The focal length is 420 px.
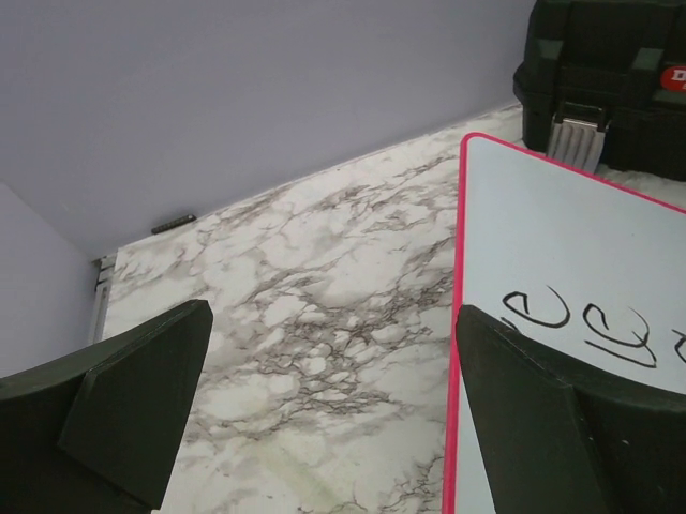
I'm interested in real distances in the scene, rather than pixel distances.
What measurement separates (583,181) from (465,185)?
14.6 centimetres

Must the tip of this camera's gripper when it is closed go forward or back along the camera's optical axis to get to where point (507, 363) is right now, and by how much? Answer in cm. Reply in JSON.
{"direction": "back", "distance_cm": 5.1}

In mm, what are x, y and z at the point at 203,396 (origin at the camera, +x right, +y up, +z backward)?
(-167, -157, -488)

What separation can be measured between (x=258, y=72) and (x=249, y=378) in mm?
412

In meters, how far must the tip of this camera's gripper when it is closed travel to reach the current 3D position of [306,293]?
0.405

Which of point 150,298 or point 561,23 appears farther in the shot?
point 150,298

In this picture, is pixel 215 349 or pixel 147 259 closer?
pixel 215 349

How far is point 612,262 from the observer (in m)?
0.355

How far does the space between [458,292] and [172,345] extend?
8.43 inches

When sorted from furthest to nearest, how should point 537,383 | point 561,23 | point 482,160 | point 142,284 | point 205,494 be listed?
point 142,284, point 561,23, point 205,494, point 482,160, point 537,383

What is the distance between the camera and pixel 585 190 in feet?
1.331

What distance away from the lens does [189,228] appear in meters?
0.701

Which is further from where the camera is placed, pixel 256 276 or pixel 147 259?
pixel 147 259

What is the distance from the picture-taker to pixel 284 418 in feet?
1.470

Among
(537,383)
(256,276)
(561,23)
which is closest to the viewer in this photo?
(537,383)

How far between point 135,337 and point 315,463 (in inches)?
14.04

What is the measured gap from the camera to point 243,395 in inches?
18.76

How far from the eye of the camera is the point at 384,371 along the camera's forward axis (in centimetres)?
45.6

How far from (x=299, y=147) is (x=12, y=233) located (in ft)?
1.401

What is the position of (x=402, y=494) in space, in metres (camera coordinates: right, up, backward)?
(0.051, -0.209, -0.375)

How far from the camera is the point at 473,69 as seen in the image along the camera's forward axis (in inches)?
26.11

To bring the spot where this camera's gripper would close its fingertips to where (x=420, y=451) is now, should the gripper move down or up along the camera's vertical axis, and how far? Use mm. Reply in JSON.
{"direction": "down", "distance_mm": 160}

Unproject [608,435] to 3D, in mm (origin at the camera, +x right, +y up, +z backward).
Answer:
(40, -26, -63)

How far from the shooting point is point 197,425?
1.527 feet

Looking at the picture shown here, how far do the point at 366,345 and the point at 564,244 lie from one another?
0.769 ft

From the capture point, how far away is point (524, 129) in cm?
59.9

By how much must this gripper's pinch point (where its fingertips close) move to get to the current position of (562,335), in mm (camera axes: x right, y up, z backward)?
(159, -33, -144)
